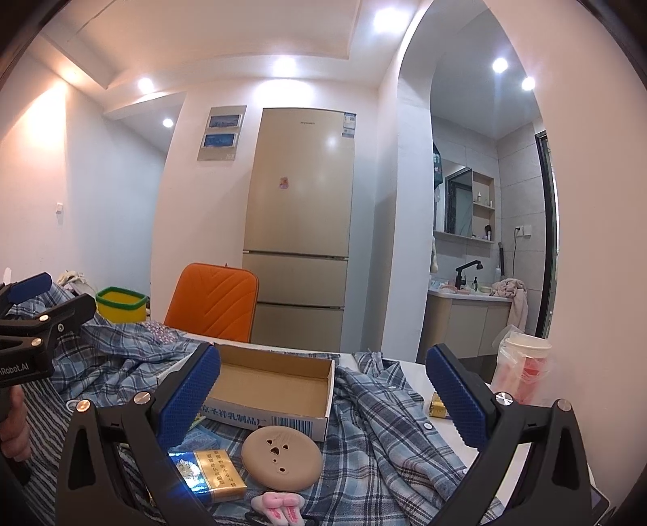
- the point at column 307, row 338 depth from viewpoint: 122 cm.
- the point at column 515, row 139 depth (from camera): 148 cm.
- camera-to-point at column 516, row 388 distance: 26 cm.
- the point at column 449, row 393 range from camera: 8 cm.
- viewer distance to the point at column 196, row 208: 163 cm.
